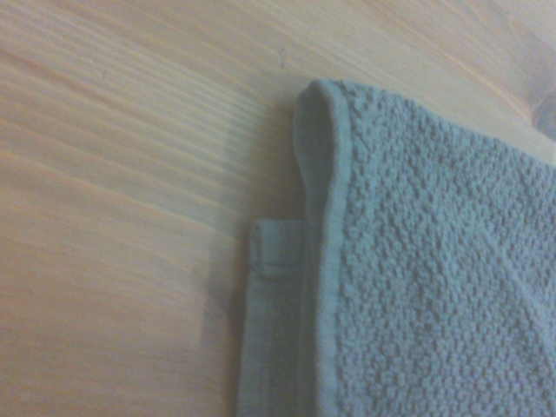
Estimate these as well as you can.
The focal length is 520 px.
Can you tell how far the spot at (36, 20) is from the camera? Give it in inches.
The depth is 5.1 in.

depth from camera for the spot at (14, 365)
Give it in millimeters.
Looks like 120 mm.

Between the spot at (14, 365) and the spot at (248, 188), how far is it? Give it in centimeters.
About 7.6 cm apart.

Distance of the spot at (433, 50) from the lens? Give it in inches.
Looks like 8.2 in.

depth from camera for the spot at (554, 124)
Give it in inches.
The spot at (554, 124) sits about 10.0 in away.

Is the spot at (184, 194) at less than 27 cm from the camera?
Yes.

